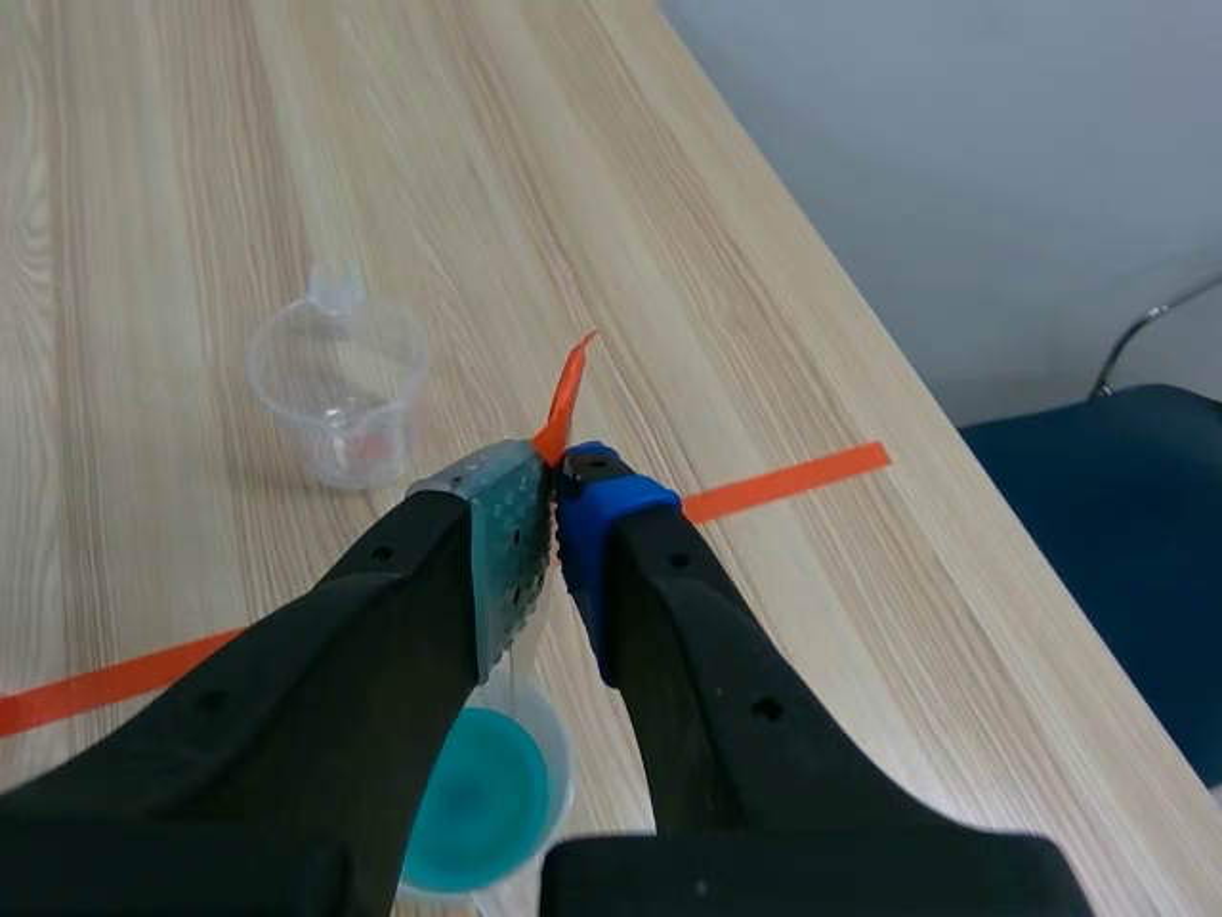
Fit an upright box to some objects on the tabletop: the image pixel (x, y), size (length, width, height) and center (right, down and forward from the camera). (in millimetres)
- clear plastic cup: [342, 367], [101, 86, 87], [-151, -39, 437] mm

